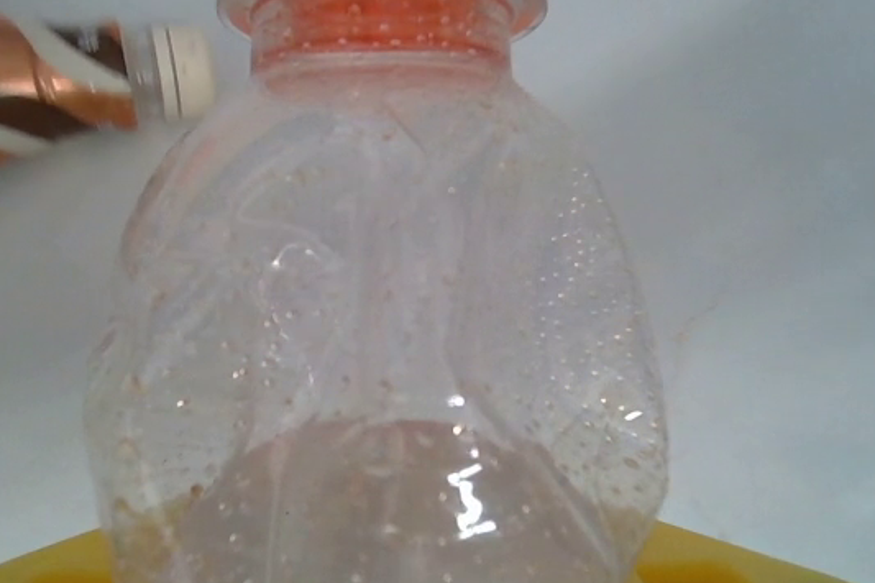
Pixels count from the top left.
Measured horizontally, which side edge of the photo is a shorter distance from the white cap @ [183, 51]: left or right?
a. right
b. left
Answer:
b.
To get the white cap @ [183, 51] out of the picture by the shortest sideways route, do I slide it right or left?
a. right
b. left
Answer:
b.
